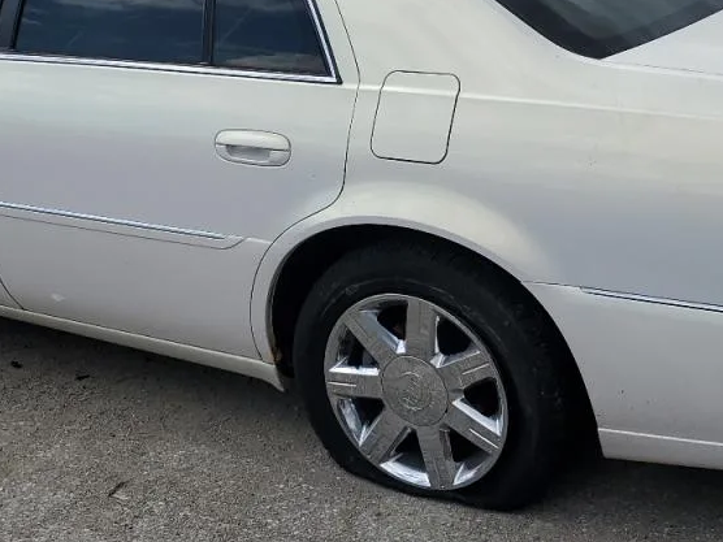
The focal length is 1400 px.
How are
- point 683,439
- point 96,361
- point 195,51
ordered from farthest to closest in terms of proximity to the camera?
point 96,361, point 195,51, point 683,439

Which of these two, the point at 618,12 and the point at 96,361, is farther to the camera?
the point at 96,361

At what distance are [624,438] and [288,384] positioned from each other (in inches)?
41.7

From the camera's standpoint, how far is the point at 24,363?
15.4ft

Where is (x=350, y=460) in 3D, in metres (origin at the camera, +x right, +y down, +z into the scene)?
(-0.03, 0.50, 3.69)

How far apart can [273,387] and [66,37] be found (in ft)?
3.97

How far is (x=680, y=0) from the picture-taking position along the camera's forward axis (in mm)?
3576

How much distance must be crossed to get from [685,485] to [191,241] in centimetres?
143

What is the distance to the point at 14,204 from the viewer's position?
3970mm

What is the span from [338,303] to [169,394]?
1.11 meters

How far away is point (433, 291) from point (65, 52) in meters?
1.35

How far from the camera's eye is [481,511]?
3.54 m

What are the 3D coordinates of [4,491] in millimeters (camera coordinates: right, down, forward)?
(-979, 606, 3817)

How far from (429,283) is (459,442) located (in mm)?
480

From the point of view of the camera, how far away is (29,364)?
467cm

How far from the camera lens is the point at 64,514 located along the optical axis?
3.68m

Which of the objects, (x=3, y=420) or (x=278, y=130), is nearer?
(x=278, y=130)

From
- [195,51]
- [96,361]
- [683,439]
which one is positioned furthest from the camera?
[96,361]

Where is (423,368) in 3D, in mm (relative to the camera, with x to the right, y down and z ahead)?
(150, 238, 3425)

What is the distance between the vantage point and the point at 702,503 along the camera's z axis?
140 inches

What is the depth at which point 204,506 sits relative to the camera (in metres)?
3.69

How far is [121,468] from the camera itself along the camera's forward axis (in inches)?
154

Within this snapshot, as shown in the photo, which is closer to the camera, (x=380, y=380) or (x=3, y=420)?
(x=380, y=380)
